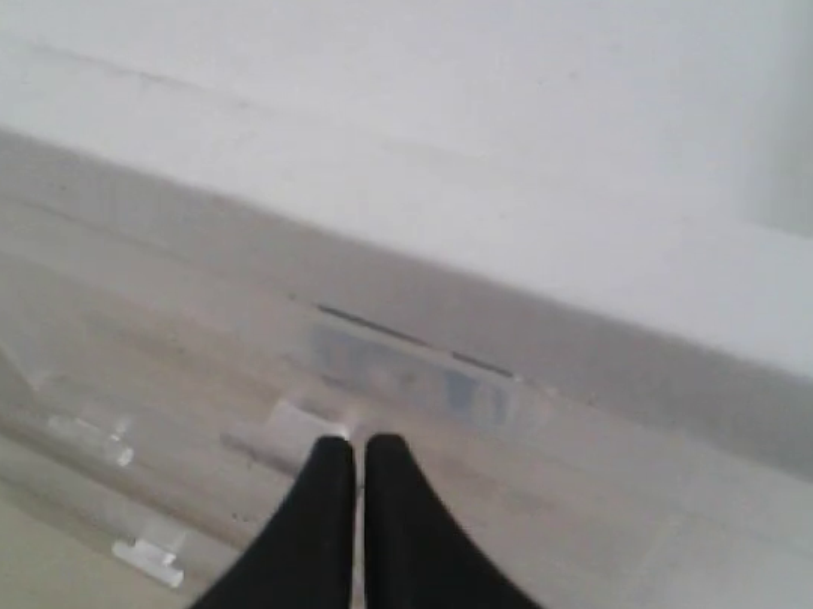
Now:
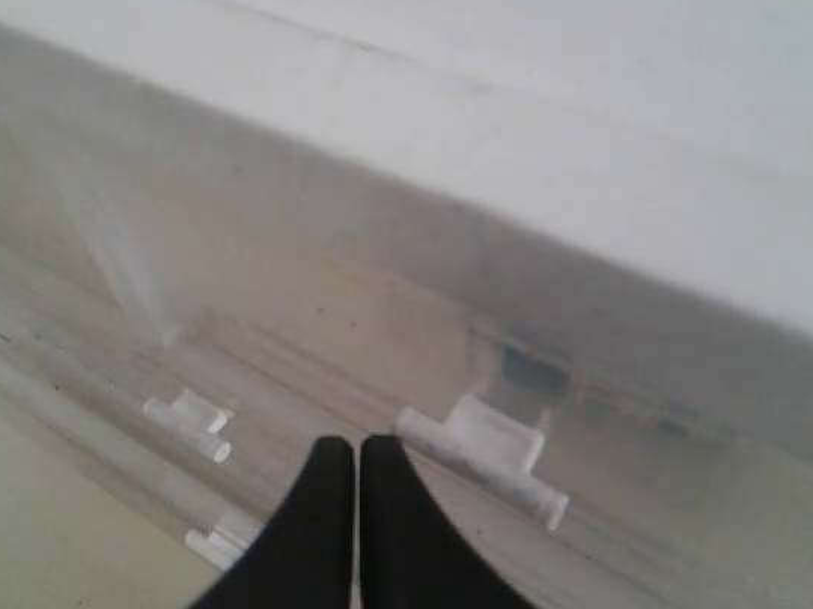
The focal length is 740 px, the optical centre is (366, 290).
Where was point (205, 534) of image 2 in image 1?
[131, 543]
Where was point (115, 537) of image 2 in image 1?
[43, 559]
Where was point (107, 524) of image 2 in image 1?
[34, 547]
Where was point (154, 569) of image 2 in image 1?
[83, 584]
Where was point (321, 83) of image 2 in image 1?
[116, 110]
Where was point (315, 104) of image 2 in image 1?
[110, 128]
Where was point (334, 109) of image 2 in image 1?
[126, 130]
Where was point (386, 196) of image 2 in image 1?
[169, 197]
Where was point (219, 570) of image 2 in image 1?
[146, 577]
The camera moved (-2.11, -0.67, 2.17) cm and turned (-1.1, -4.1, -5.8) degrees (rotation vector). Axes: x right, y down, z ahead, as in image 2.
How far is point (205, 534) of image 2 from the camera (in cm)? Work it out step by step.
Match in image 1: (131, 543)
Lens distortion: small
Corrected for the turn = (131, 543) rotated by (1.1, 4.1, 5.8) degrees = (166, 501)
Shift in x = 166 - 205 = -39 px
Pixels from centre = 166 - 366 = -200 px
Depth = (focal length · move right - pixels from centre · move ahead) / shift = (740 · (-2.11) - (-200) · 2.17) / (-39) = (-1561.4 - (-434)) / (-39) = -1127.4 / (-39) = 28.9 cm
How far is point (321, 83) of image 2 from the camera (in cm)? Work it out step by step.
Match in image 1: (116, 110)
Lens distortion: small
Corrected for the turn = (116, 110) rotated by (1.1, 4.1, 5.8) degrees = (192, 77)
Shift in x = 192 - 321 = -129 px
Pixels from centre = 192 - 366 = -174 px
Depth = (focal length · move right - pixels from centre · move ahead) / shift = (740 · (-2.11) - (-174) · 2.17) / (-129) = (-1561.4 - (-377.58)) / (-129) = -1183.82 / (-129) = 9.2 cm
